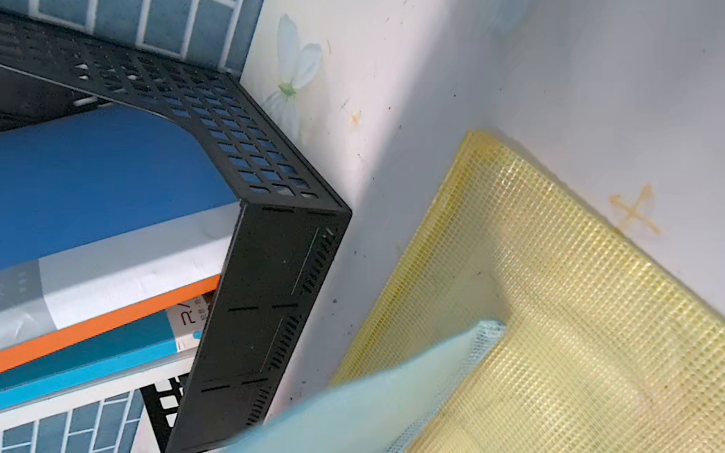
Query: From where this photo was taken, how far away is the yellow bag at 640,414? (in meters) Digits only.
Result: 0.201
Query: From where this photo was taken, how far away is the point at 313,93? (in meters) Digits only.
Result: 0.410
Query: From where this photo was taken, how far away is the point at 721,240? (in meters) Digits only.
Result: 0.187
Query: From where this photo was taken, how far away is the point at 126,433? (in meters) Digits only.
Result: 0.803
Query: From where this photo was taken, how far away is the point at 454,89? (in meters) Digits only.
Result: 0.297
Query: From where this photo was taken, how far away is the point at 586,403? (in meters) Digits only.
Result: 0.219
